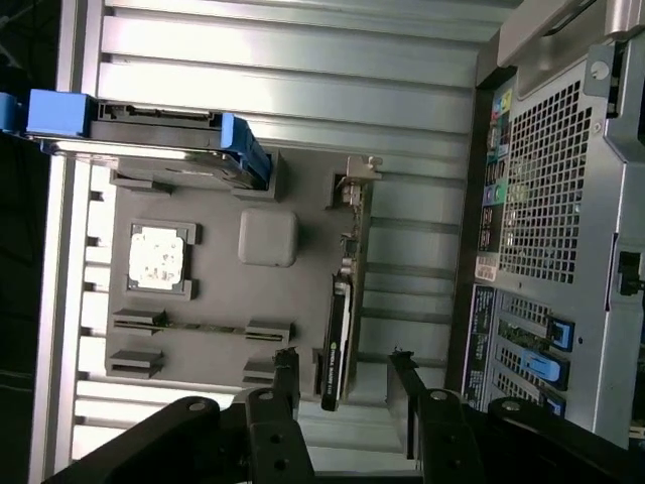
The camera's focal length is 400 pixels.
How distant is the surface at (335, 29) from the surface at (491, 54)?
13.0cm
From this vantage point, how far off is the surface at (371, 203)?
33.6cm
How far from the surface at (331, 81) is the surface at (562, 209)?
21.3cm
